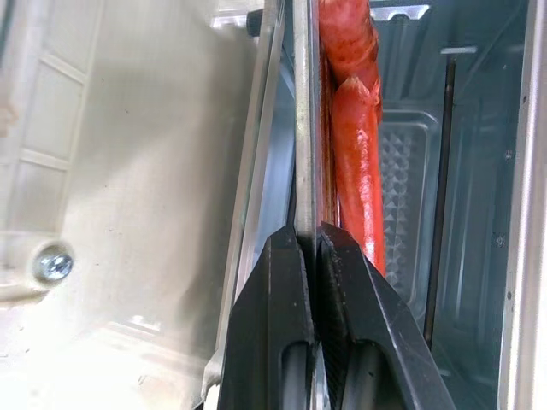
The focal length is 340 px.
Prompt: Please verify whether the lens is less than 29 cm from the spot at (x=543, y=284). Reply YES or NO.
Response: YES

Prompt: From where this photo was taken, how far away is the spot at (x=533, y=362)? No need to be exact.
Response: 14 cm

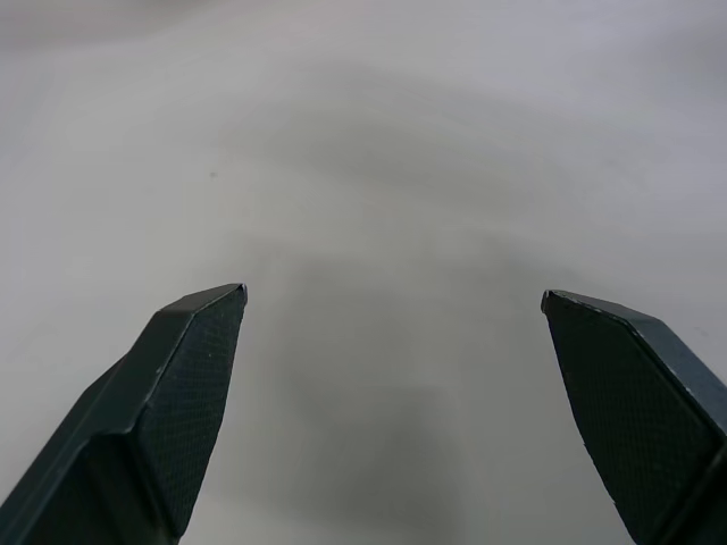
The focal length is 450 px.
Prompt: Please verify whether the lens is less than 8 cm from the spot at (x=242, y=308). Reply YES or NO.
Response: NO

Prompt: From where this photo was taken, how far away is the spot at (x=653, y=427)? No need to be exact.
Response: 6 cm

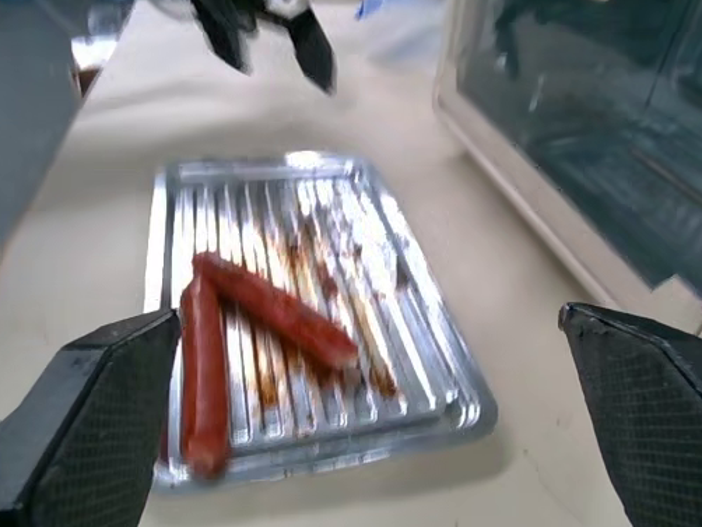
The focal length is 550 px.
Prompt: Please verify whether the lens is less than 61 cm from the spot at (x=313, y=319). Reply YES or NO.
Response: YES

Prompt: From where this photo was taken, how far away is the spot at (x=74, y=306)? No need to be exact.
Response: 29 cm

